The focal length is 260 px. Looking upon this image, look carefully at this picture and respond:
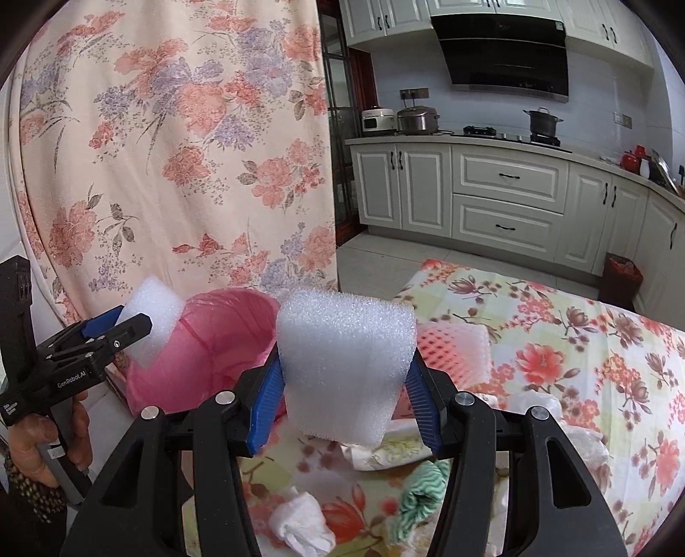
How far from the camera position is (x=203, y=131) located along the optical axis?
363mm

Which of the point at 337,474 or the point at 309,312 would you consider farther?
the point at 337,474

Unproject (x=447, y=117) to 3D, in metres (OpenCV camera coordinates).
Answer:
(0.807, -1.292, 1.653)

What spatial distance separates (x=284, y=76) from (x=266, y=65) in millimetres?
53

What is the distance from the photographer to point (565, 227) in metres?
1.115

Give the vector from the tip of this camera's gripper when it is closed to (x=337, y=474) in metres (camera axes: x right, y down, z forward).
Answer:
(-0.008, 0.153, 0.082)

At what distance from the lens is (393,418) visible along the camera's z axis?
0.847ft

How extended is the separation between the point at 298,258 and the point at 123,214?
0.421 metres

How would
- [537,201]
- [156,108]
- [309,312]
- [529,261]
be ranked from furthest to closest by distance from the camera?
1. [529,261]
2. [537,201]
3. [156,108]
4. [309,312]

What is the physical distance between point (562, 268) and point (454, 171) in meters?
0.935

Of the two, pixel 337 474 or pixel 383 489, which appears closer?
pixel 383 489

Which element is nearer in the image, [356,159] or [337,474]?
[337,474]

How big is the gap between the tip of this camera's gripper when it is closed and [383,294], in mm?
1362

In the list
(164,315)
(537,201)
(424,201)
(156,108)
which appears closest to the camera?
(164,315)

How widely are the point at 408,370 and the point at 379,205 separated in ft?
6.319

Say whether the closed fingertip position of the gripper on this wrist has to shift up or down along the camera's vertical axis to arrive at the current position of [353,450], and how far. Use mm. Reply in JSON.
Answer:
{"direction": "down", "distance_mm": 114}

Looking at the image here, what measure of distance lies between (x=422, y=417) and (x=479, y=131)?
1.823 m

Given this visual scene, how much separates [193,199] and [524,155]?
5.117ft

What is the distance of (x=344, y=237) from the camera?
2117 millimetres

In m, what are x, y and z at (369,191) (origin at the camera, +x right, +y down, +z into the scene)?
(0.191, -0.689, 1.892)

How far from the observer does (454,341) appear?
0.223 metres

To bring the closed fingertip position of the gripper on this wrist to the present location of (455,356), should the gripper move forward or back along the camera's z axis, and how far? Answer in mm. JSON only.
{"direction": "forward", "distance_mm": 92}

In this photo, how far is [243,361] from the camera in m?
0.455

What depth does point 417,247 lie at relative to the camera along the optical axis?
6.061 feet

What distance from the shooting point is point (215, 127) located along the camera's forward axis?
38.2 centimetres

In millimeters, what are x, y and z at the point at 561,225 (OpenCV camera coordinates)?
(1271, -340, 1129)

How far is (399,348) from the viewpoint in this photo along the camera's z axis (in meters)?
0.092
